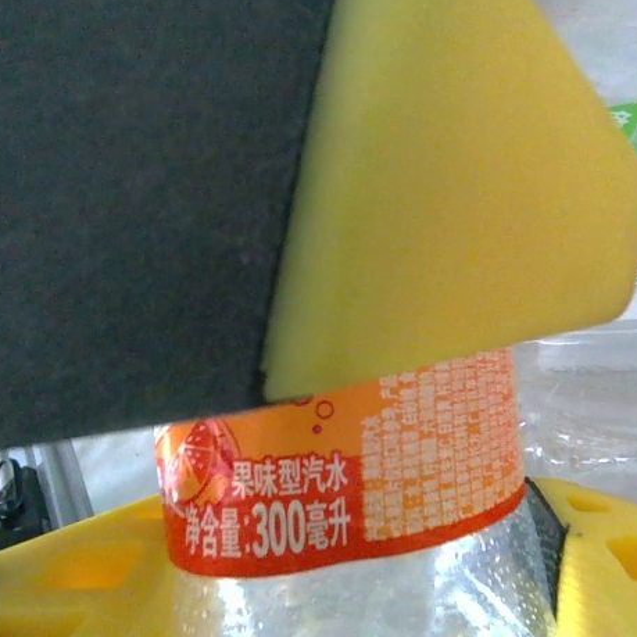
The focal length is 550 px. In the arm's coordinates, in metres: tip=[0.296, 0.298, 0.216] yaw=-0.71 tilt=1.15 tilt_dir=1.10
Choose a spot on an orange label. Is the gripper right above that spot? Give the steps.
Orange label: at (400, 464)
Going straight down, the gripper lands at: (370, 511)
Error right in the picture: about 0.019 m
Error up in the picture: about -0.004 m
Picture right, in the arm's axes = (cos(yaw), sin(yaw)) = (cos(-0.71), sin(-0.71)) = (0.758, -0.652)
Picture up, in the arm's axes = (-sin(yaw), cos(yaw)) = (0.652, 0.758)
Move = error right * picture right + error up * picture up = 0.019 * (0.758, -0.652) + (-0.004) * (0.652, 0.758) = (0.012, -0.015) m
Target = tip + move = (0.296, 0.298) + (0.012, -0.015) = (0.308, 0.283) m
Distance to move = sqrt(0.012^2 + (-0.015)^2) = 0.019 m
Lined up (within 0.02 m)? 0.019 < 0.02, so yes
